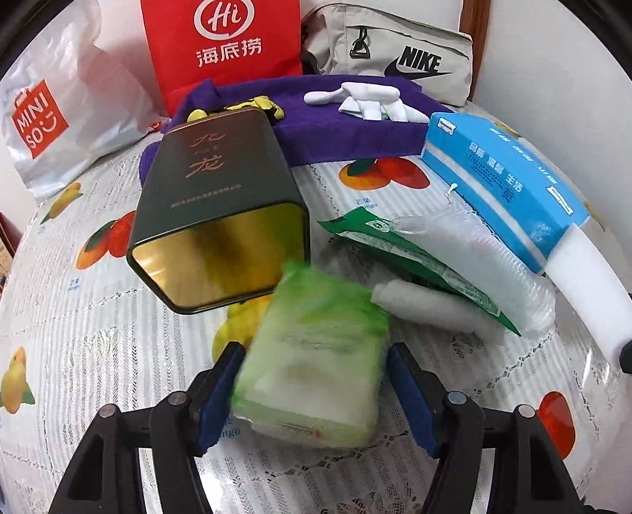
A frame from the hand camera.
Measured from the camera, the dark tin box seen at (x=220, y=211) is 9 cm away.
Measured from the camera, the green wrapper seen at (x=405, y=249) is 13 cm away.
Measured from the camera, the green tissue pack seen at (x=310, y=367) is 9 cm away.
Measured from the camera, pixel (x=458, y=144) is 18 cm away.
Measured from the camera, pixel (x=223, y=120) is 15 cm away.
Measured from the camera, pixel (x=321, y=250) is 16 cm away.
